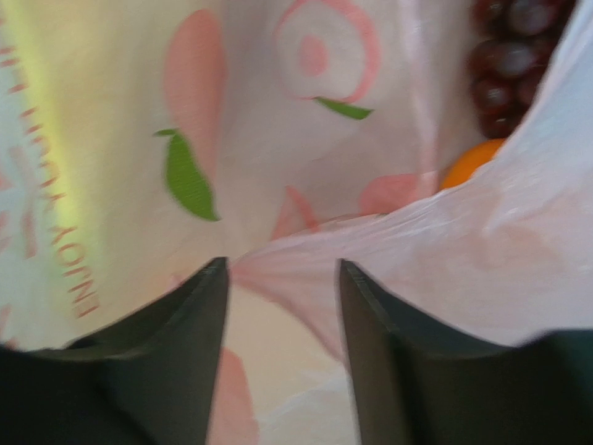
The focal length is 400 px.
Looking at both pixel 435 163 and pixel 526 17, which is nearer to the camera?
pixel 526 17

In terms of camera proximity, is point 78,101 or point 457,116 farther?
point 457,116

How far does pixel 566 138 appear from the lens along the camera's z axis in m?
0.23

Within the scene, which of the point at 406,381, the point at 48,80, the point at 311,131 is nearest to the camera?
the point at 406,381

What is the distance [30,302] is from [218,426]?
15.1 centimetres

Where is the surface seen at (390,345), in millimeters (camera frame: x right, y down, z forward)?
(18, 23, 76)

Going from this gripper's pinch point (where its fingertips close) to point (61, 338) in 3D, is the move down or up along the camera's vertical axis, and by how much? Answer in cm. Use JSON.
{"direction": "down", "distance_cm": 5.4}

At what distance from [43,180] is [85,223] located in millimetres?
31

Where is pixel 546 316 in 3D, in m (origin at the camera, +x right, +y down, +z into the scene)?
(0.159, 0.060, 0.256)

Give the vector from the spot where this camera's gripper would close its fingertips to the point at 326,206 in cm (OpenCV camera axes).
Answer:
(2.3, -2.7, 10.1)

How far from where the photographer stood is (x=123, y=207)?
0.22 meters

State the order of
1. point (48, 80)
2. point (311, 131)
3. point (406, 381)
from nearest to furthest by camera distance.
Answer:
point (406, 381) < point (48, 80) < point (311, 131)

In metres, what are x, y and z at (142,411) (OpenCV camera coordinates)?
(-0.024, 0.030, 0.062)

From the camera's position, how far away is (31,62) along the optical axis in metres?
0.19

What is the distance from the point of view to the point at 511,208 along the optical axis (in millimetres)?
245

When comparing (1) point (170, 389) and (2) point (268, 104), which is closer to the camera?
(1) point (170, 389)

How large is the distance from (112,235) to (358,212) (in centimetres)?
14.8

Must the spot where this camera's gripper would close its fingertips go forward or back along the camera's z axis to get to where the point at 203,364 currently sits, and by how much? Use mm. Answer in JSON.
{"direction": "back", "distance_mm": 47}

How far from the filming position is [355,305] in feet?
0.37

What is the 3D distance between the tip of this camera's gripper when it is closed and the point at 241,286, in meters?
0.11

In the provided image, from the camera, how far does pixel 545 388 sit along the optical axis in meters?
0.04

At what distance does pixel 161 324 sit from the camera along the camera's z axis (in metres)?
0.09

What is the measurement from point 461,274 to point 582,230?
0.08m

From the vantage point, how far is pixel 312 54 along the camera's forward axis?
0.724ft

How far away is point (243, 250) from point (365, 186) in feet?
0.28

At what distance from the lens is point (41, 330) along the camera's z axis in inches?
9.09

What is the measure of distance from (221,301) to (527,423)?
0.10 meters
